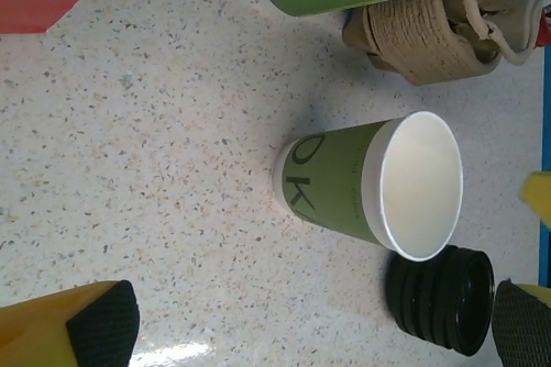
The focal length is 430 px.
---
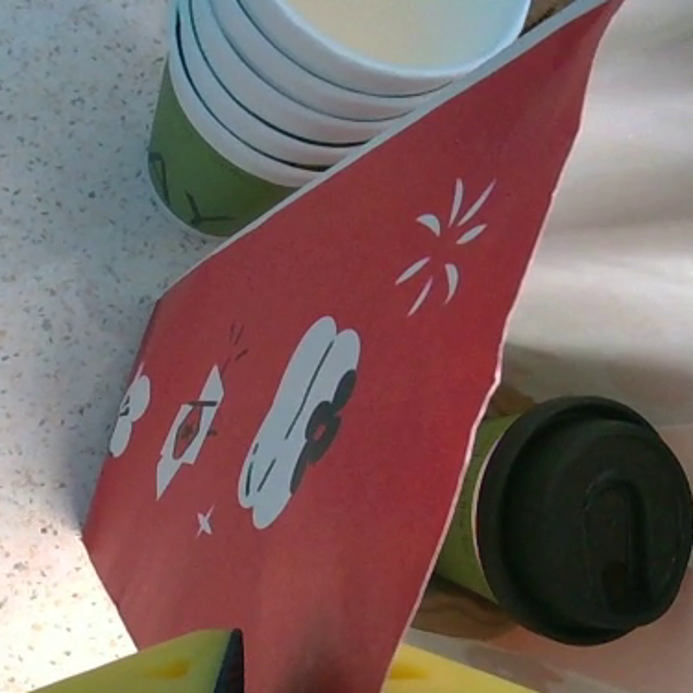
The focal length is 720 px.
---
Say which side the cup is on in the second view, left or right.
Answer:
right
